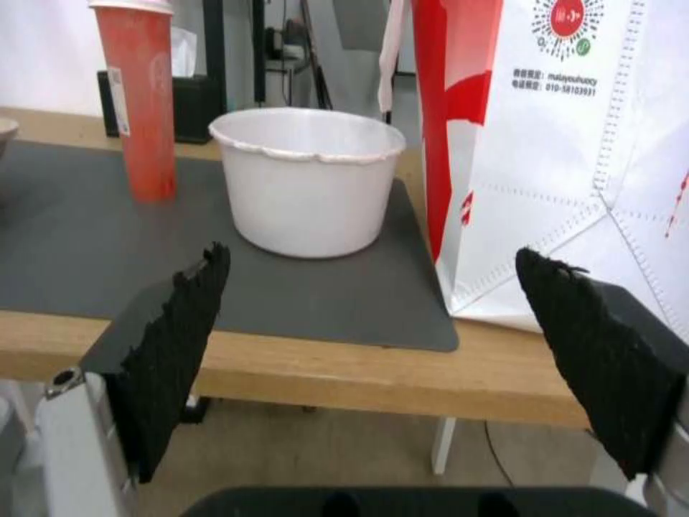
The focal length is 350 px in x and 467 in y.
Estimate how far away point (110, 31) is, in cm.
39.8
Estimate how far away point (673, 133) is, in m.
0.277
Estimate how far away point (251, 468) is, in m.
1.085
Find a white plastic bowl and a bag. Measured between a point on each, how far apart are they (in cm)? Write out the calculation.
White plastic bowl: at (308, 179), depth ≈ 34.7 cm
Bag: at (573, 159), depth ≈ 28.2 cm
Offset across the image ≈ 22.3 cm
Depth offset = 34.7 - 28.2 = 6.5 cm
Straight-line distance = √(offset across the image² + depth offset²) = √(22.3² + 6.5²) = 23.2 cm
